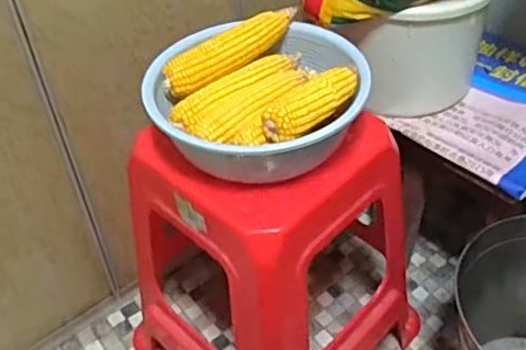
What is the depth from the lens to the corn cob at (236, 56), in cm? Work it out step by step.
Edges: (165, 85), (295, 15)
Physical size across the line of sight ≈ 20.5 cm
Size in the image = √((295 - 165)² + (85 - 15)²) = 148 px
Focal length ≈ 610 px
Depth = focal length · physical size / size in the image = 610 · 20.5 / 148 = 84.5 cm
